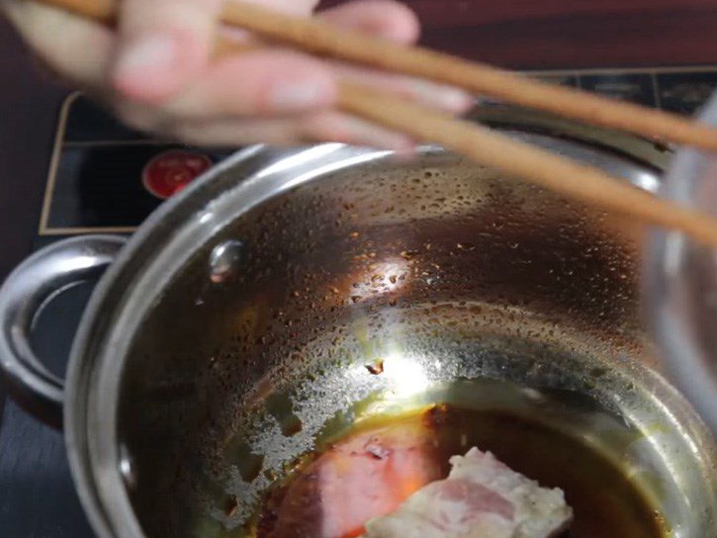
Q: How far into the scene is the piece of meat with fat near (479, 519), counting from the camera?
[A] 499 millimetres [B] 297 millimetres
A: [A]
